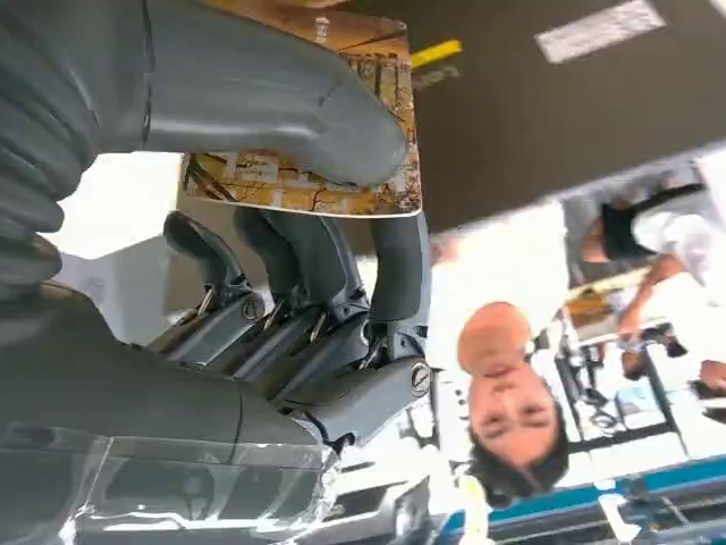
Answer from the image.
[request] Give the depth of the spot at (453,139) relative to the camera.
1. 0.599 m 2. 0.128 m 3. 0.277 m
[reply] 3. 0.277 m
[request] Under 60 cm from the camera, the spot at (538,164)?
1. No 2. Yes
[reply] 2. Yes
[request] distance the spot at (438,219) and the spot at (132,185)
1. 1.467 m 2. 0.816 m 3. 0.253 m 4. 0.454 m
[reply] 4. 0.454 m
